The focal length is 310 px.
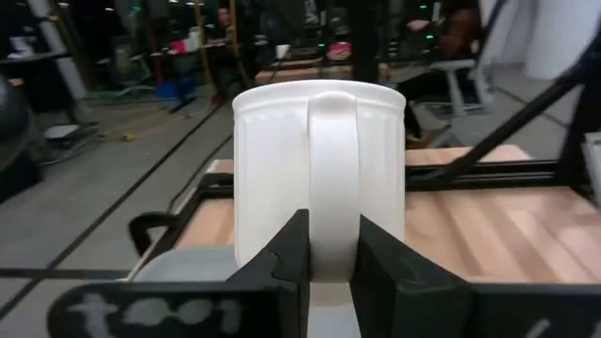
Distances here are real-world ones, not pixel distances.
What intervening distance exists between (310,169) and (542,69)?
458.7 cm

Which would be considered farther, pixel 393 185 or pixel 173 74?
pixel 173 74

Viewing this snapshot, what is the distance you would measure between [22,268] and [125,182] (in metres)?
0.929

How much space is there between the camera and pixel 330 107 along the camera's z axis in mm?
89

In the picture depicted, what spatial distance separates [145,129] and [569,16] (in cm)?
489.8

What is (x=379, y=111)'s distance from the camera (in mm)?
116

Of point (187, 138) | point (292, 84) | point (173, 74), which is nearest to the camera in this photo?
point (292, 84)

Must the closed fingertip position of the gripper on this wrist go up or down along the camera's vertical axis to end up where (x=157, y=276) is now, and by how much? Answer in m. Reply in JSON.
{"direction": "down", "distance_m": 0.140}

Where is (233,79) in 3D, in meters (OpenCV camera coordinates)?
(-0.949, -1.271, 4.169)

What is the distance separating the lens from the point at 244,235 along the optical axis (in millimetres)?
119

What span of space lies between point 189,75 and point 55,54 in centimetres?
149.8

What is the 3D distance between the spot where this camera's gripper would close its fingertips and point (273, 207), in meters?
0.022

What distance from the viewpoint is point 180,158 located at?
281.9cm

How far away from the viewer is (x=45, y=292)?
1.551 m

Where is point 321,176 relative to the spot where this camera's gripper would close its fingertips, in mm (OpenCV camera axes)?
(-5, -18, -24)

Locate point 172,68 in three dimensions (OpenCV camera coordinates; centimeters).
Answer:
(-182.7, -145.8, 424.4)

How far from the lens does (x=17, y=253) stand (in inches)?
72.64

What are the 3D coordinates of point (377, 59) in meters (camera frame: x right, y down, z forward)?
(0.120, -0.181, 0.490)

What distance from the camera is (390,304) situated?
2.51 inches

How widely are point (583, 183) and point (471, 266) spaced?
313 millimetres

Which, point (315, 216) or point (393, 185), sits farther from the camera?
point (393, 185)

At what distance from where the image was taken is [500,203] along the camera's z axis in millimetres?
543

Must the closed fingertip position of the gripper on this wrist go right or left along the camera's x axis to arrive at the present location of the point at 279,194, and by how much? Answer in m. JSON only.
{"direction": "left", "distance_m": 0.019}

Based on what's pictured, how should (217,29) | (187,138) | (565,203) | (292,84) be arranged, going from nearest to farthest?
(292,84) < (565,203) < (187,138) < (217,29)

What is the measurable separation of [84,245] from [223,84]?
2892mm

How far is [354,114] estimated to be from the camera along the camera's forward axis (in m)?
0.089

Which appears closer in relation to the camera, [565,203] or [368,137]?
[368,137]
